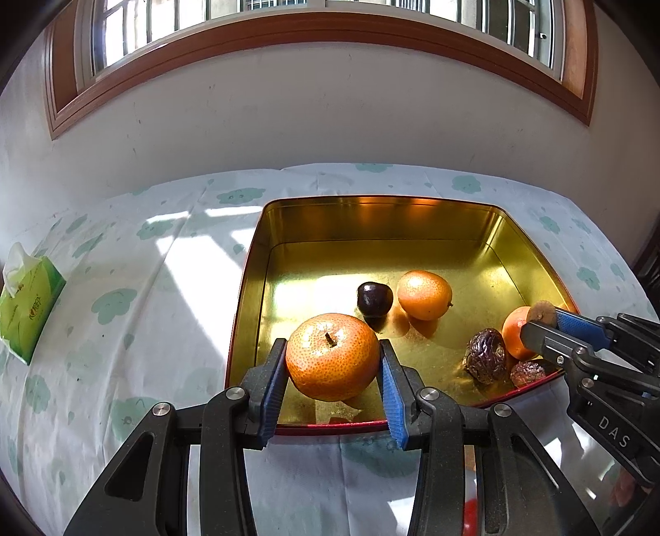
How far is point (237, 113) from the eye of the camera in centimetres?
39.8

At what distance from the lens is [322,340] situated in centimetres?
10.0

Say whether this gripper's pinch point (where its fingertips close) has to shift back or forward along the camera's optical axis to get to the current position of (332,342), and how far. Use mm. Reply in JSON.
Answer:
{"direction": "back", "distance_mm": 32}

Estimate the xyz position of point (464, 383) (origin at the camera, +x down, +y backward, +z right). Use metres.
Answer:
(0.071, -0.145, 0.091)

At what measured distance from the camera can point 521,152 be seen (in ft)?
1.471

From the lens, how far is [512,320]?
0.152 metres

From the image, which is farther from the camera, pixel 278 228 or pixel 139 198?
pixel 139 198

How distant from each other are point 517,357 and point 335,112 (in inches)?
19.08

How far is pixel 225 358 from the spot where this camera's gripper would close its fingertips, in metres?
0.082

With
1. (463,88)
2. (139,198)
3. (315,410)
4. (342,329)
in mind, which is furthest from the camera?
(463,88)

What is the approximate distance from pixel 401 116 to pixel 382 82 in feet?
0.272

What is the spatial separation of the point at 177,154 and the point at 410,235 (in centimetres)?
52.0

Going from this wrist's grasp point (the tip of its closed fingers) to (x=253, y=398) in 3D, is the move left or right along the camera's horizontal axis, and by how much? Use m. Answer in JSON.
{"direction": "left", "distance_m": 0.025}

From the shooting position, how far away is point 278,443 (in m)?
0.122

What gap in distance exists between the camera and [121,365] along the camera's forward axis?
14.3 centimetres

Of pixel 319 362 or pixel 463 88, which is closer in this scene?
pixel 319 362

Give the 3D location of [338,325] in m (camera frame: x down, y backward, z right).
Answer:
(0.020, -0.105, 0.003)

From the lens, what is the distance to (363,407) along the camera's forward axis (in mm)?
138

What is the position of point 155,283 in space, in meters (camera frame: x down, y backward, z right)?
(0.005, -0.205, -0.173)

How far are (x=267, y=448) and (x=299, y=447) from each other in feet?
0.062

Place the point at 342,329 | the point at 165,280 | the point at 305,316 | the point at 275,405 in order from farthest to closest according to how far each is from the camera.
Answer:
the point at 165,280, the point at 305,316, the point at 342,329, the point at 275,405

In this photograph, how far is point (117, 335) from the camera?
6.34 inches

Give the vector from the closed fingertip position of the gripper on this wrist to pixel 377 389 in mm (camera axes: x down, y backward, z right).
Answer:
(35, -15, 29)

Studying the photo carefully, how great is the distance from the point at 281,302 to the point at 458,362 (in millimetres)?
140

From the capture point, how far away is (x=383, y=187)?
330 millimetres

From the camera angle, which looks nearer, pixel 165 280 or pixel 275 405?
pixel 275 405

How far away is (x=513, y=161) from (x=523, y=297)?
1.653 ft
